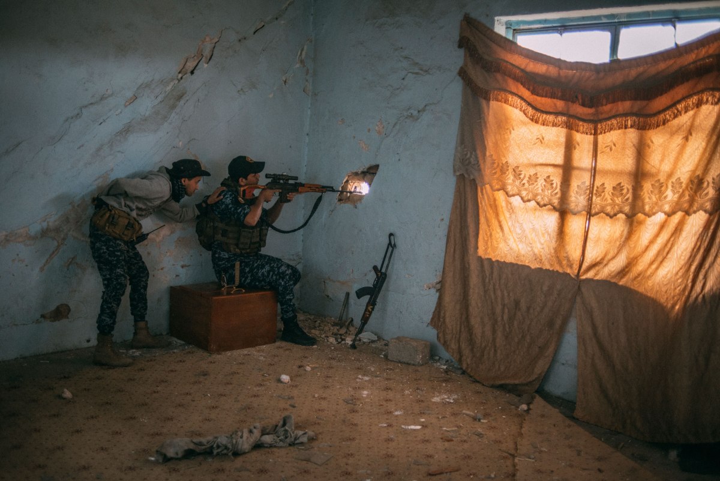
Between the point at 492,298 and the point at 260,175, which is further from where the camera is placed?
the point at 260,175

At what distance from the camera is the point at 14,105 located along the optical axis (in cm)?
375

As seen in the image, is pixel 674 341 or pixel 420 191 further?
pixel 420 191

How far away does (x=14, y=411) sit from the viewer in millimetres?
3215

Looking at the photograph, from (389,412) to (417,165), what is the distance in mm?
2061

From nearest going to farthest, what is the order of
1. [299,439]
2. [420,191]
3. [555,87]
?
1. [299,439]
2. [555,87]
3. [420,191]

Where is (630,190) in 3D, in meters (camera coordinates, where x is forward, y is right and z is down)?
(3.47, 1.68, -0.31)

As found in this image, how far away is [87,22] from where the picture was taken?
13.1 ft

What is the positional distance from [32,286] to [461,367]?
3.20 meters

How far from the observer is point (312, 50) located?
5496 millimetres

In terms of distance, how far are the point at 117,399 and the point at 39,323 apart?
3.51ft

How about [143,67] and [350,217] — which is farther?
[350,217]

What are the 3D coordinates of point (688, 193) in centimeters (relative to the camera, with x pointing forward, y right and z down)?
(321, 189, -27)

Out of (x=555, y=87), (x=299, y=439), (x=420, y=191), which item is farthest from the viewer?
(x=420, y=191)

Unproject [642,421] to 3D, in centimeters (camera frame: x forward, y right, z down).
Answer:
(337, 171, 109)

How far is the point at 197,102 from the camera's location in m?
4.68

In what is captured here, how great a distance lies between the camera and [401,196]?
4.78 meters

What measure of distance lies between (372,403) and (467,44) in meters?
2.70

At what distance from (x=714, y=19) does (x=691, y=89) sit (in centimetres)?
59

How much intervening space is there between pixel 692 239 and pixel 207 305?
3.33 meters

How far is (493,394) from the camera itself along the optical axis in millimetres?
3936

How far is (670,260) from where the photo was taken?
3.31 metres

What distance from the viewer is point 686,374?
3184 millimetres
